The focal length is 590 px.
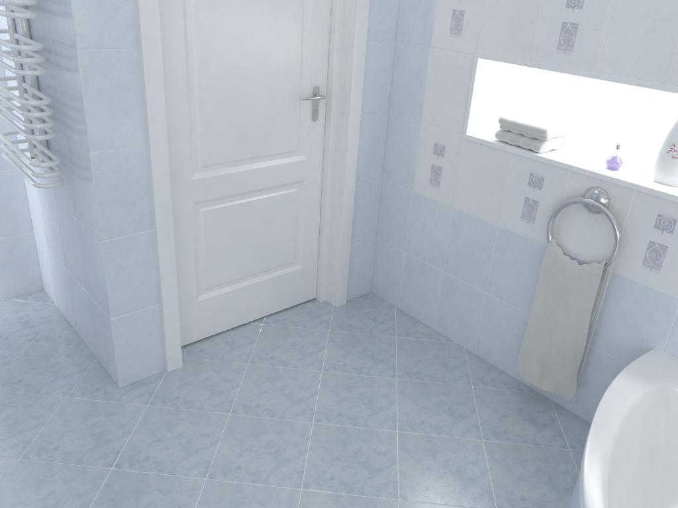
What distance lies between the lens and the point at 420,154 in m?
2.77

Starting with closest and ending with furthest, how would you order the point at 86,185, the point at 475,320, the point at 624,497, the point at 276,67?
the point at 624,497
the point at 86,185
the point at 276,67
the point at 475,320

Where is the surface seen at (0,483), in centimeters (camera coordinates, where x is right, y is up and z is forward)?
(-113, -77, 196)

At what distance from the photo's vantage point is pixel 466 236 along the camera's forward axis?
2677mm

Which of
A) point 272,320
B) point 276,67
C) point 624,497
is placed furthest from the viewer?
point 272,320

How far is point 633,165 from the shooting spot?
2.22m

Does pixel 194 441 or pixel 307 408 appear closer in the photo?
pixel 194 441

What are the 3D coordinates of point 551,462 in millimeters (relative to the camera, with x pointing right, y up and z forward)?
(796, -783, 2202)

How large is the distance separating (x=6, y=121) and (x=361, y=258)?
1733 mm

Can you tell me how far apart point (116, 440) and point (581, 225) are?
6.29ft

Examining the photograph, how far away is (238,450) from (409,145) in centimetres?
157

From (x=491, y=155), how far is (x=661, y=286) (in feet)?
2.71

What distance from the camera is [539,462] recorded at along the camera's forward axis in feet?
7.21

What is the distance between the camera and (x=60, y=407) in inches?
90.7

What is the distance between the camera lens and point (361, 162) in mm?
2867

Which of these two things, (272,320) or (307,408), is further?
(272,320)

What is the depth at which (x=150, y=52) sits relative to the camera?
1988 mm

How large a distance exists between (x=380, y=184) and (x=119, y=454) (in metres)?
1.73

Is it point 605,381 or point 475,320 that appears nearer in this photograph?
point 605,381

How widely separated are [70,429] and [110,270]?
2.02 ft

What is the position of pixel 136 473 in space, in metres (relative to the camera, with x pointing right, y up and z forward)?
(-0.70, -0.76, 2.03)

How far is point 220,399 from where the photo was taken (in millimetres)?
2403

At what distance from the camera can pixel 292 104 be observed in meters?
2.62
